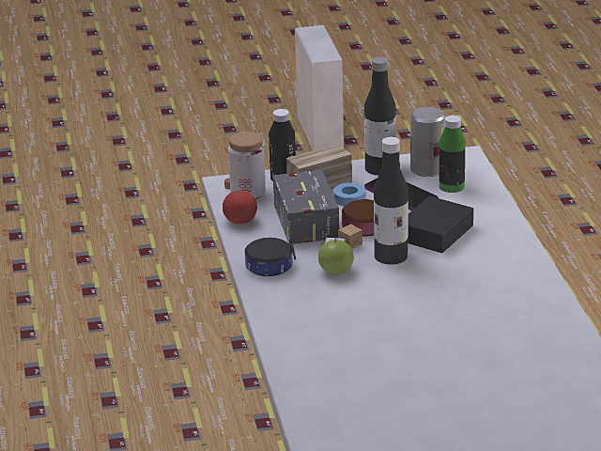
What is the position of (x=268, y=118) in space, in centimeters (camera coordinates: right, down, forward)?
(-9.4, -30.9, 521.9)

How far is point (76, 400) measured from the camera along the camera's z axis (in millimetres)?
4002

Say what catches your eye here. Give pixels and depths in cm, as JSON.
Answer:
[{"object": "bottle", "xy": [377, 116], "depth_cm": 343.0}, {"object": "jar", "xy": [247, 163], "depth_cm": 337.4}]

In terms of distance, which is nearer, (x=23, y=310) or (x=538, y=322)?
(x=538, y=322)

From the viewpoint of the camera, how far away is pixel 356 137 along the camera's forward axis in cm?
509.9

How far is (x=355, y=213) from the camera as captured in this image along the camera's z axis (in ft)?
10.79

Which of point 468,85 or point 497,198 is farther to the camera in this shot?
point 468,85

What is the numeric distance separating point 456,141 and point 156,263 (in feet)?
4.40

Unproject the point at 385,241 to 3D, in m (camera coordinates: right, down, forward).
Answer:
(0.150, 0.027, 3.176)

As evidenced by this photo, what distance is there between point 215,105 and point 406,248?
7.175 ft

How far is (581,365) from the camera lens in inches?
114.33

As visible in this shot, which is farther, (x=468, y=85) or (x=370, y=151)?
(x=468, y=85)

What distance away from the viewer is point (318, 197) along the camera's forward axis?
3.29m

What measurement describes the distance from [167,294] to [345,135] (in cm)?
95.4

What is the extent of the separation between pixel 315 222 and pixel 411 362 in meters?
0.43

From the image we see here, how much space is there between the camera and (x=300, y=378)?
9.495 feet

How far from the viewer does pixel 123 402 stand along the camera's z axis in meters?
3.99

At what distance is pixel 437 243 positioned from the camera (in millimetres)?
3223
